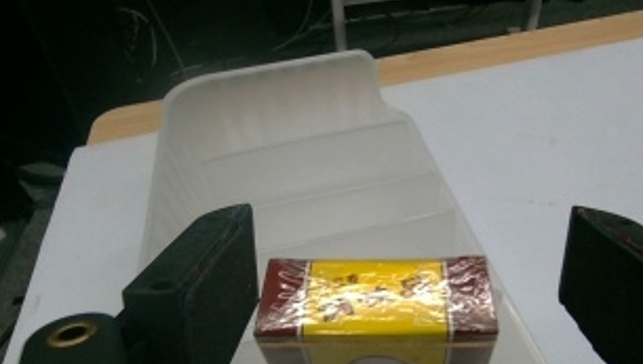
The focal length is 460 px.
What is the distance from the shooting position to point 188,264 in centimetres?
7.6

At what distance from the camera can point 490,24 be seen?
1788mm

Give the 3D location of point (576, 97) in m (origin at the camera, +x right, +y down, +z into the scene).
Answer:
(0.218, -0.072, 0.375)

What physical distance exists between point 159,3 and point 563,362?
1.617m

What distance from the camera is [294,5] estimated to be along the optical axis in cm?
168.6

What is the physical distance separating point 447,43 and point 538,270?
5.261ft

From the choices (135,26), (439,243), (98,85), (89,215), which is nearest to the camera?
(439,243)

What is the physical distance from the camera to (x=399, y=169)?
0.960 feet

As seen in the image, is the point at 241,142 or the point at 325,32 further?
the point at 325,32

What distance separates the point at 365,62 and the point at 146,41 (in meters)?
1.425

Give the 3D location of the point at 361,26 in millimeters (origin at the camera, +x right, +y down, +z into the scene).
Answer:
(168, -631, 1889)

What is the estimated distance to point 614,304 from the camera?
0.077m

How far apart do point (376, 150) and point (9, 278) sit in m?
1.262

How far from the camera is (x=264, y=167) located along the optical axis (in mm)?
282

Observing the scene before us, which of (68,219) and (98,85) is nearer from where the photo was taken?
(68,219)

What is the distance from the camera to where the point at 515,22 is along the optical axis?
1.774 m

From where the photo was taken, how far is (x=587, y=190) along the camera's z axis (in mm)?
296

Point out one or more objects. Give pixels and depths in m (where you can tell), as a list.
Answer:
- clear plastic tray [266, 114]
- small yellow-and-maroon box [376, 360]: 0.084 m
